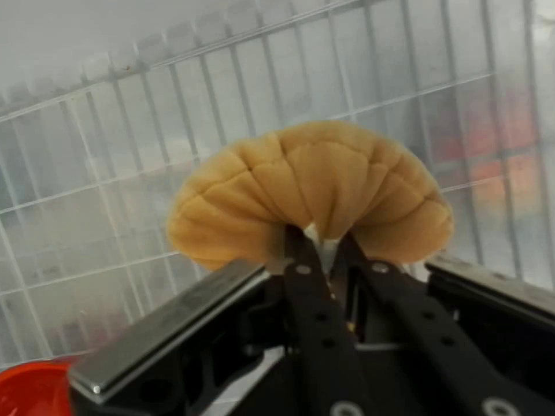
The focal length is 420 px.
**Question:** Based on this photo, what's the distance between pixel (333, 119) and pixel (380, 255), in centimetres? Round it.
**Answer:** 12 centimetres.

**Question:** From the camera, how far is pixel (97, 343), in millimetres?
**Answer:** 316 millimetres.

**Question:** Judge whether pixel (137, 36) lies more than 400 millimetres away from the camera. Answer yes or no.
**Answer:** No.

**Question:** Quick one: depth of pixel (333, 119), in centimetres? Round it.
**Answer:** 26 centimetres.

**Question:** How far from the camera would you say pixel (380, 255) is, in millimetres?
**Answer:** 162 millimetres.

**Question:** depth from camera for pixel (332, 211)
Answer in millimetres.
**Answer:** 154 millimetres.

